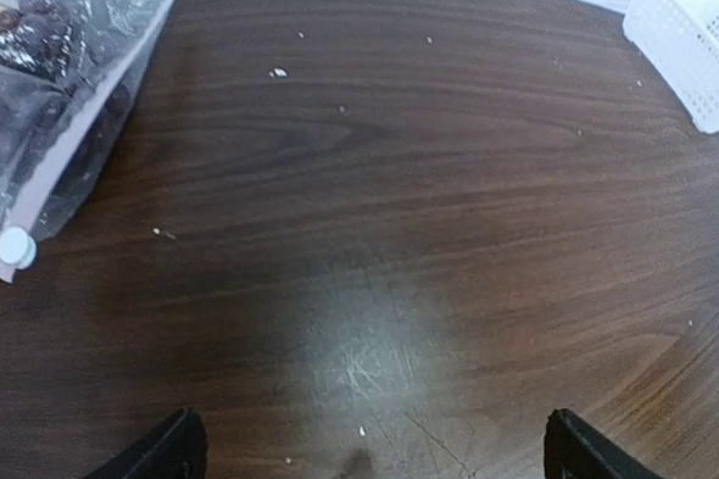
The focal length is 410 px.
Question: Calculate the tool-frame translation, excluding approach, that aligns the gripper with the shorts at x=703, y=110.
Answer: I can't see the shorts here.

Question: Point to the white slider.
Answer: x=16, y=245

